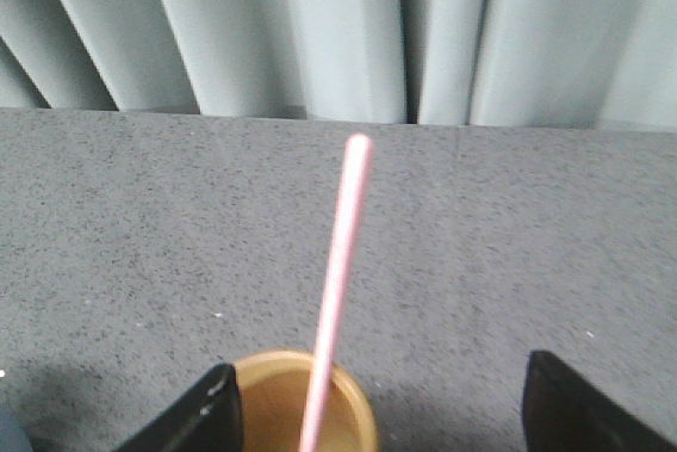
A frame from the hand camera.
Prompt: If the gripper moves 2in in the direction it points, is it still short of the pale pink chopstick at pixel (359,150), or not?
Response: Yep.

